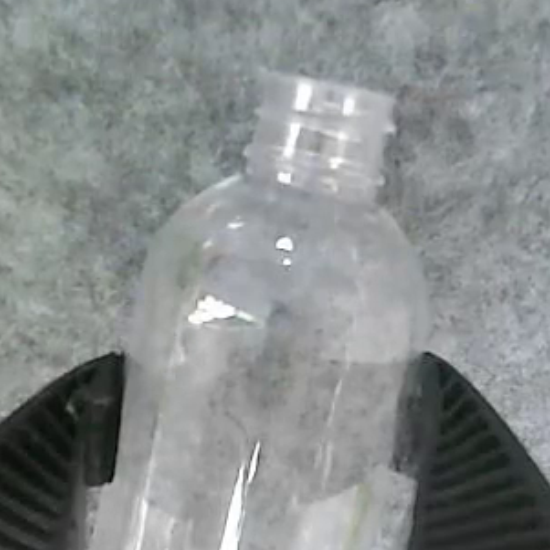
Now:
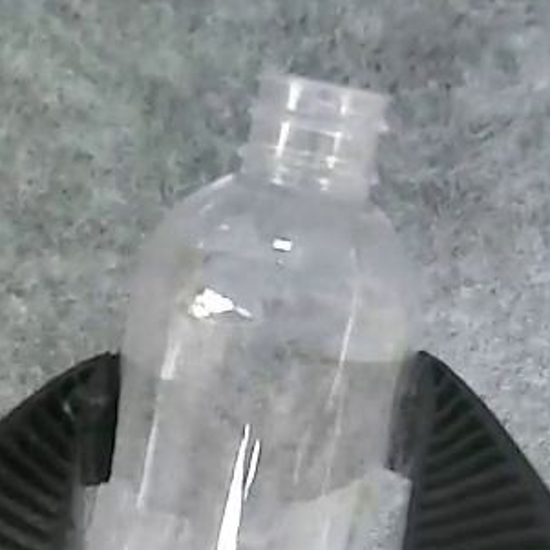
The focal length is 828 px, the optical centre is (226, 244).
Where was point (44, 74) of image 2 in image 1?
out of view
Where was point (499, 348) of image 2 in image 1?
hidden
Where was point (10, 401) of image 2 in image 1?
out of view
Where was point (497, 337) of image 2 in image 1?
hidden
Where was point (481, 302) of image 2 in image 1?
hidden
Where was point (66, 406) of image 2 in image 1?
on the gripper
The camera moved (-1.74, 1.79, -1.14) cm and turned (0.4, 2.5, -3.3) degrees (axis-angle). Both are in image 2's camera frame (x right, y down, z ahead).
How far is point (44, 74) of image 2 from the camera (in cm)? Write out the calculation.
In image 1: out of view, so can't triangulate
Depth by eye: about 14.1 cm
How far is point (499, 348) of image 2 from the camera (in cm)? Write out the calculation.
In image 1: hidden, so can't triangulate
Depth by eye: about 16.9 cm
